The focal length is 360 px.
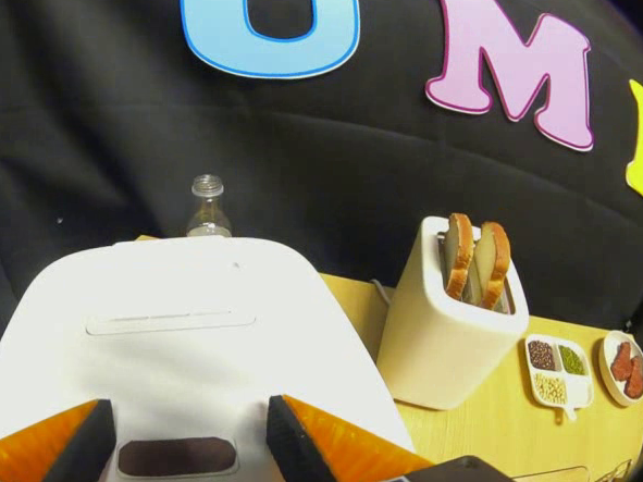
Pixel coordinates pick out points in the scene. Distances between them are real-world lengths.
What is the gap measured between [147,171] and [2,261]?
480mm

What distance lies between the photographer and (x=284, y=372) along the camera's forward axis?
0.18 meters

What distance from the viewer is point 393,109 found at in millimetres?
521

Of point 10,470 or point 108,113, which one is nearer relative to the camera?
point 10,470

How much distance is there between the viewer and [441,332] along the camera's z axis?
321mm

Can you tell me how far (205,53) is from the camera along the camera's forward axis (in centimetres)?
47.3

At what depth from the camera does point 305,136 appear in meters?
0.55

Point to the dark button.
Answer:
(176, 456)

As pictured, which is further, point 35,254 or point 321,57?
point 35,254

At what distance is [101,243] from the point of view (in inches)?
25.71

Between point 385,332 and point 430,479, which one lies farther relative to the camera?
point 385,332

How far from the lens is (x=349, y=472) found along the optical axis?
89 millimetres

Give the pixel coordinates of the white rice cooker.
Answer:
[185,341]

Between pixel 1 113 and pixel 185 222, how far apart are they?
50.0 cm

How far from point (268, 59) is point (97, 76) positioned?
12.09 inches

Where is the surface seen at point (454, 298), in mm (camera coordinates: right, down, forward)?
(143, 62, 341)

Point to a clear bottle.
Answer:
(207, 208)

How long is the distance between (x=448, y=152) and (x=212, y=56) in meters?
0.42

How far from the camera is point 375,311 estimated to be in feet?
1.74

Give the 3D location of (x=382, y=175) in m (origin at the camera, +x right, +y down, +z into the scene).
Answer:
(0.108, -0.121, 0.575)
